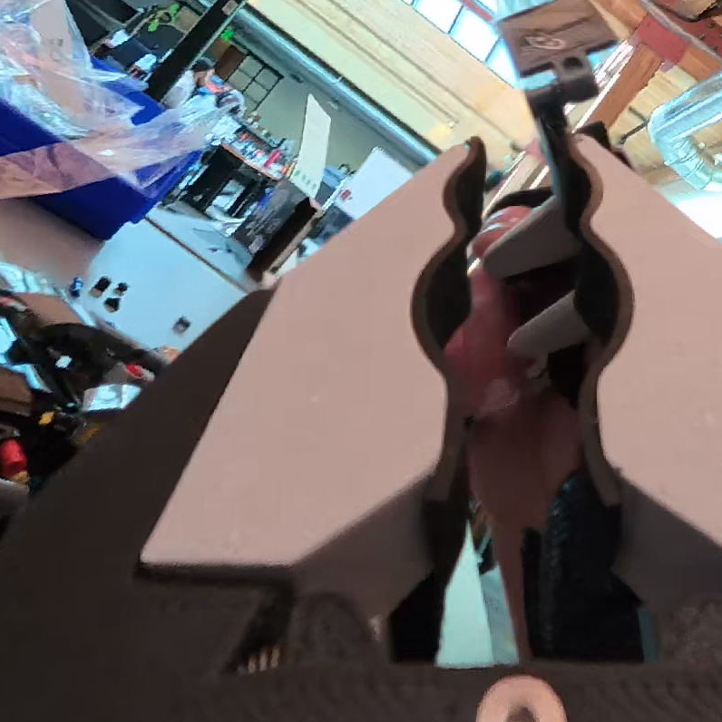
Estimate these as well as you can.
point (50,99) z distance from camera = 64.3 cm
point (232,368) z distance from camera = 9.0 cm
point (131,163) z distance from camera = 62.0 cm
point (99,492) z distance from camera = 8.0 cm
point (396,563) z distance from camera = 7.6 cm
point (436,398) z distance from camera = 8.1 cm
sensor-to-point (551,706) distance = 5.5 cm
